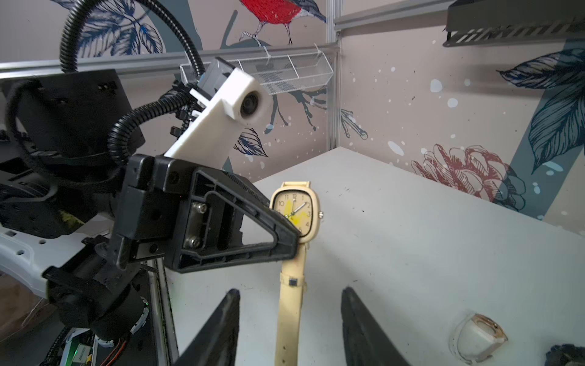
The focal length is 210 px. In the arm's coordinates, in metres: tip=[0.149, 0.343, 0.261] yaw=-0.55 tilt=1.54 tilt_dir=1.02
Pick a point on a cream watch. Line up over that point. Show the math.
Cream watch: at (297, 211)
Where the gripper would land: (298, 345)
Gap right in the picture ≈ 0.004 m
Gap up in the picture ≈ 0.048 m
Picture right, in the arm's axes = (cos(yaw), sin(yaw)) = (cos(-0.55), sin(-0.55)) = (0.853, -0.523)
Picture up, in the arm's axes = (-sin(yaw), cos(yaw)) = (0.523, 0.853)
Move = gap right × picture right + gap up × picture up = 0.004 × (0.853, -0.523) + 0.048 × (0.523, 0.853) = (0.029, 0.039) m
New position = tip + move = (0.149, 0.343) + (0.029, 0.039) = (0.178, 0.382) m
Length of the move = √(0.029² + 0.039²) = 0.049 m
Lined up before moving (within 0.02 m)? 0.049 ≥ 0.02, so no
